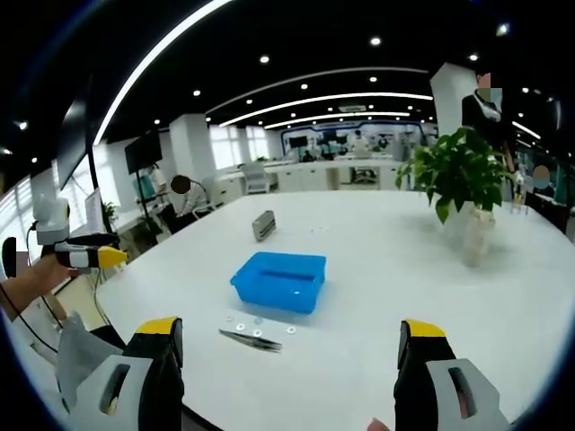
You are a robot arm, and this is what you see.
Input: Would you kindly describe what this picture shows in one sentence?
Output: A fisheye view shows a white table holding a blue plastic tray, tweezers, a few small rings, a small grey object and a leafy plant, with yellow-tipped gripper jaws in the foreground and an office behind.
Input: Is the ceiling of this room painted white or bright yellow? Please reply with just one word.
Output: Black
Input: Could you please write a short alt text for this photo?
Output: A wide-angle view of a white table with a few objects on it in a modern office.
Input: Give the depth of the worktop at (377, 270) relative to the camera.
Output: 390 millimetres
Input: depth of the container at (279, 281)
Output: 411 millimetres
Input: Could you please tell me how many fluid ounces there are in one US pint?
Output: There are 16 US fluid ounces in one US pint.
